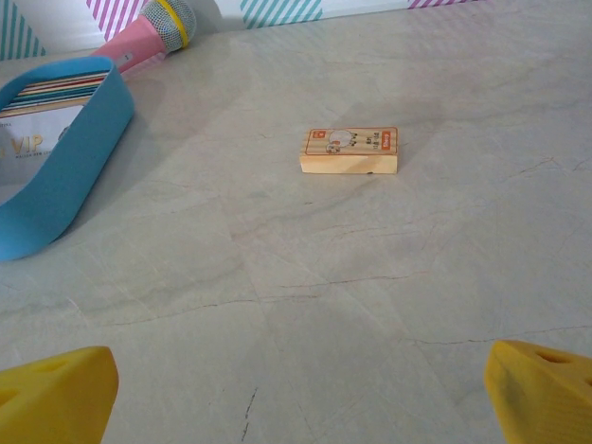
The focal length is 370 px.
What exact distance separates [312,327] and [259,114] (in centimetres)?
18.8

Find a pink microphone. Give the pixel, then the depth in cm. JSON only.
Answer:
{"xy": [152, 35], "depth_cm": 36.9}

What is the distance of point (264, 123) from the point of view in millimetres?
290

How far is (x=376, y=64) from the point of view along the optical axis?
32.2cm

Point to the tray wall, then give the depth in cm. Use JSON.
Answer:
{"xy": [62, 177], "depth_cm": 23.5}

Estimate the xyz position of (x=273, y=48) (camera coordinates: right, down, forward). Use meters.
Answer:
(-0.023, -0.173, 0.371)

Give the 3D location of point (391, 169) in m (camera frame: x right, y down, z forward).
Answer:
(0.059, -0.032, 0.230)

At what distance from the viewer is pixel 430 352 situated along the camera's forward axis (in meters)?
0.16

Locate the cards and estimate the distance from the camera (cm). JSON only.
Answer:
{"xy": [38, 117], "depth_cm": 28.2}

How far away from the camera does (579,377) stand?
71 millimetres

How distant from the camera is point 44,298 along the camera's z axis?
21.1 cm

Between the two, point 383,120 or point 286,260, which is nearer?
point 286,260

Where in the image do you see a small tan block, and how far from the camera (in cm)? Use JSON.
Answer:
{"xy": [350, 150], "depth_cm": 23.1}

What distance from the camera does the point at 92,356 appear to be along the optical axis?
3.31 inches

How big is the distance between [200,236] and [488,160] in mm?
182

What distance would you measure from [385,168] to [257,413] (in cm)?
15.4

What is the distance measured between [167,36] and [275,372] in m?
0.35

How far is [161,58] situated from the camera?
1.311 ft

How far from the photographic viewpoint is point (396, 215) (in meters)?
0.21

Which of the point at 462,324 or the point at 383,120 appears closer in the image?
the point at 462,324

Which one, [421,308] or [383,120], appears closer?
[421,308]
